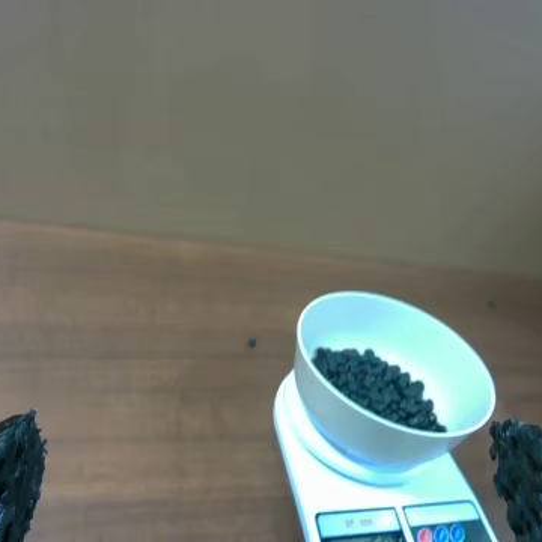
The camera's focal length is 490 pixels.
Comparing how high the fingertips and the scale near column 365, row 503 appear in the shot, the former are higher.
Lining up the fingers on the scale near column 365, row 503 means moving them 63 millimetres to the right and 243 millimetres down.
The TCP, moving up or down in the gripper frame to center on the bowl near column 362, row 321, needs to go 176 millimetres down.
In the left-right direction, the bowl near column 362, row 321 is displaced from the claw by 77 millimetres to the right.
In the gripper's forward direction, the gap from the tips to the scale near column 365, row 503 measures 180 millimetres.
